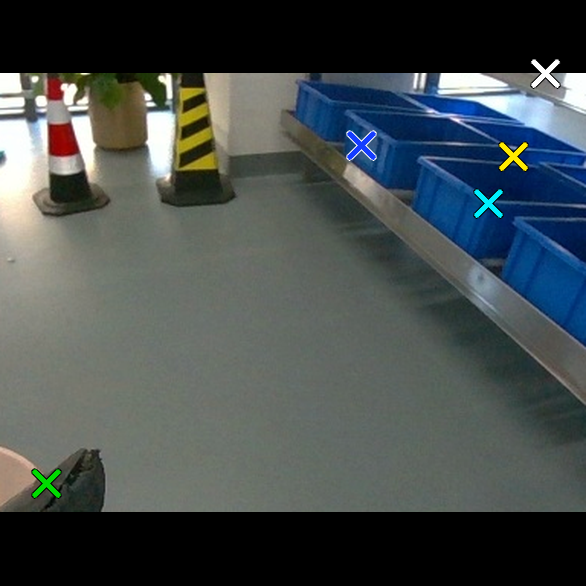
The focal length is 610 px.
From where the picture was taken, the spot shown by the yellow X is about 2.20 metres away.
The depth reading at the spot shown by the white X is 1.29 metres.
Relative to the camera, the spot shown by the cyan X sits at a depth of 1.59 metres.
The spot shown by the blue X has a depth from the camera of 2.17 metres.
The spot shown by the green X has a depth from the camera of 0.09 metres.
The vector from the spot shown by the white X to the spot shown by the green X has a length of 1.42 metres.
